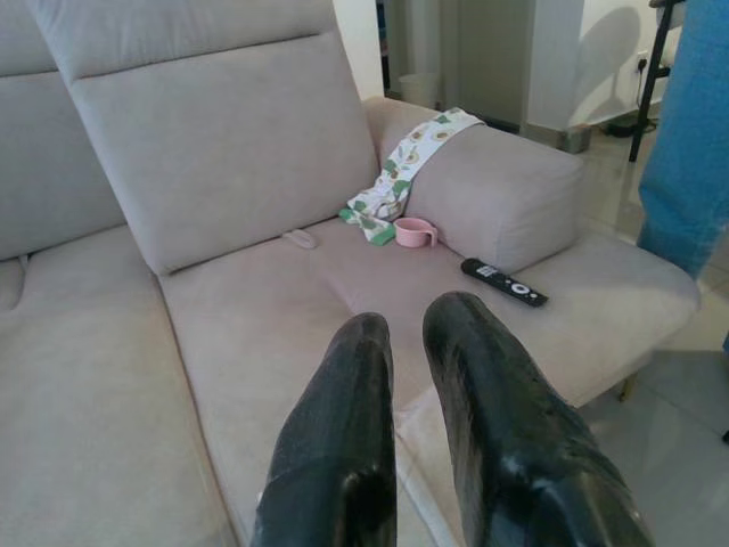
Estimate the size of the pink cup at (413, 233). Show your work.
True size: about 8.5 cm
Opposite edges: (395, 233), (436, 233)
Size in the image = 436 - 395 = 41 px
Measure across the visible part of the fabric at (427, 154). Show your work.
True size: about 36.6 cm
Opposite edges: (362, 229), (464, 112)
Size in the image = sqrt((464 - 362)^2 + (229 - 112)^2) = 155 px
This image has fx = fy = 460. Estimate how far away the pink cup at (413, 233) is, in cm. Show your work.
Depth = focal length * true size / size in the image = 460 * 8.5 / 41 = 95.4 cm
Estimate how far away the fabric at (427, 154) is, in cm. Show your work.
Depth = focal length * true size / size in the image = 460 * 36.6 / 155 = 108.6 cm
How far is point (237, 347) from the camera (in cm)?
79.7
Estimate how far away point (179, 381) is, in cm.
75.7
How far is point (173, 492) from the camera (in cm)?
58.6
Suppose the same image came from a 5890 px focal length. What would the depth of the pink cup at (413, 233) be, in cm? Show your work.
Depth = focal length * true size / size in the image = 5890 * 8.5 / 41 = 1221.1 cm
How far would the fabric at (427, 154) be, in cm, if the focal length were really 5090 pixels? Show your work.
Depth = focal length * true size / size in the image = 5090 * 36.6 / 155 = 1201.9 cm
